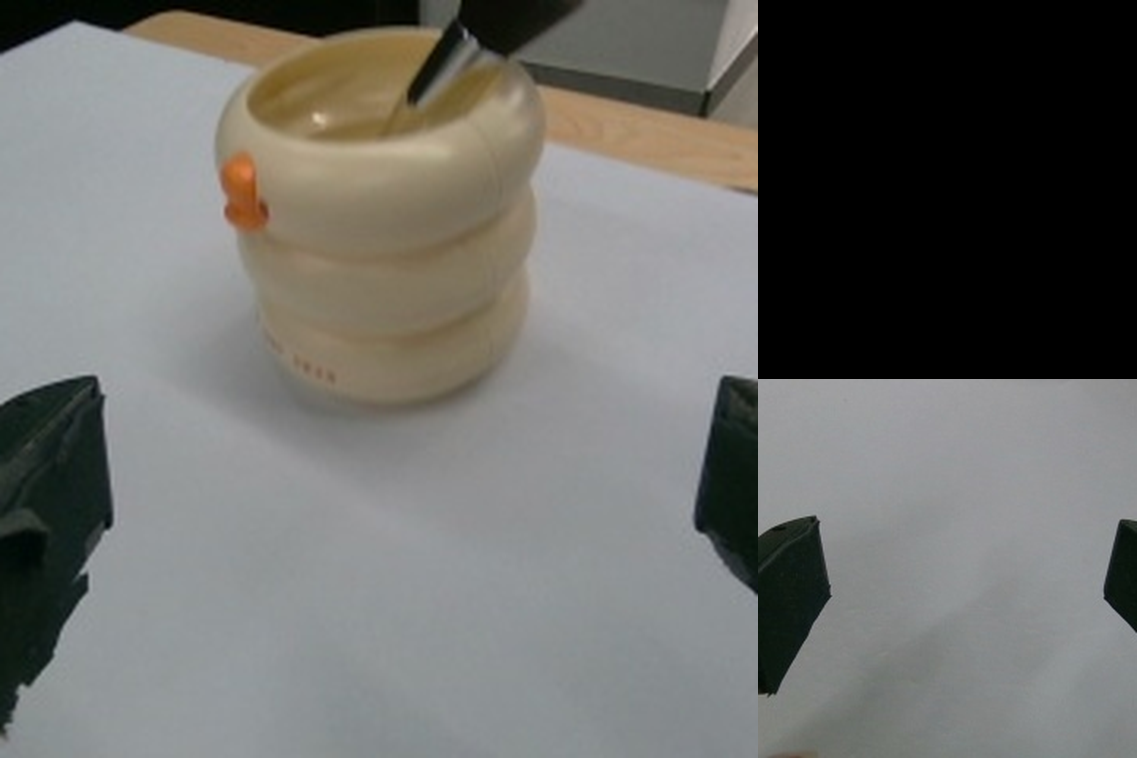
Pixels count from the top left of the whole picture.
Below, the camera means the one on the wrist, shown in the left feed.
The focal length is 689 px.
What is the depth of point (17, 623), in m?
0.070
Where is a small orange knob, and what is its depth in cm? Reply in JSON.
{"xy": [245, 191], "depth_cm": 19.4}
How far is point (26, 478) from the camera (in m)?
0.072
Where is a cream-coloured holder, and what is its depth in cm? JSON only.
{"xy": [386, 238], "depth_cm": 19.0}
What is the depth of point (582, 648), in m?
0.181
